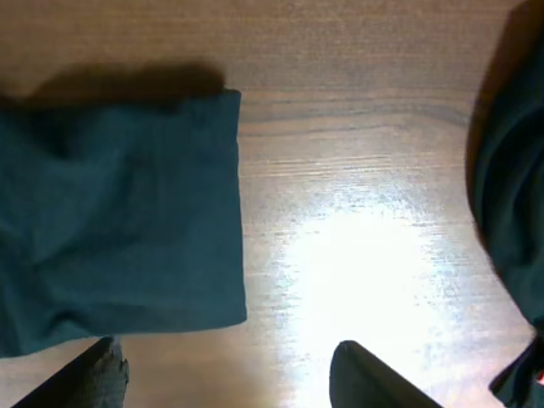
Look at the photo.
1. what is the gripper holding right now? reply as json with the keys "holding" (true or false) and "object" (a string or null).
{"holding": false, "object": null}
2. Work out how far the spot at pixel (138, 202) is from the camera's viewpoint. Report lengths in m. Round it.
About 0.23m.
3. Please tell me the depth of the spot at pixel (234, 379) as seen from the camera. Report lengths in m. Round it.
About 0.34m.
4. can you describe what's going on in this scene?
a dark teal piece of fabric lies fairly flat on the left of a brown wood-grain surface, and another dark, bunched-up piece of fabric sits at the right edge. two black gripper fingers poke in from the bottom, with a shiny bare patch of wood between the fabrics.
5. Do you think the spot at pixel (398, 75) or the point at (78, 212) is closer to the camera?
The point at (78, 212).
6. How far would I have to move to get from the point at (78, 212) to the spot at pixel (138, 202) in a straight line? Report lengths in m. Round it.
About 0.04m.
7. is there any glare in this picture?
yes, there's a bright patch of glare washing out part of the wooden surface.
